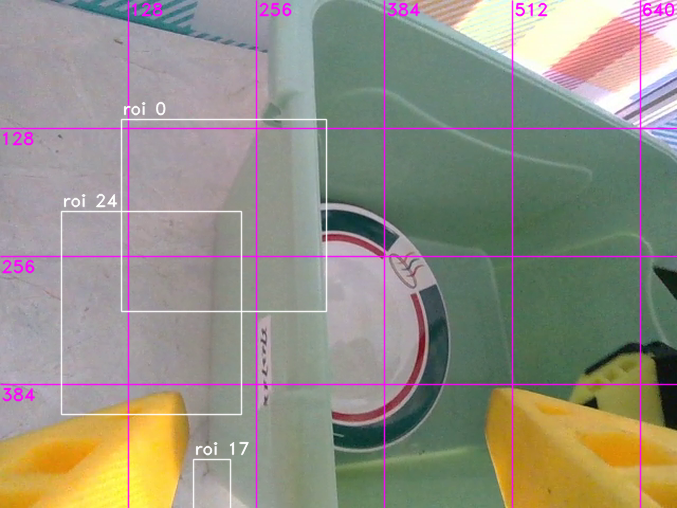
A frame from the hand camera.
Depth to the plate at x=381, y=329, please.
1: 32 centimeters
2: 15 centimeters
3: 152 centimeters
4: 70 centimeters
1

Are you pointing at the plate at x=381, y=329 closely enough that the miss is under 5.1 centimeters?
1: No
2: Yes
1

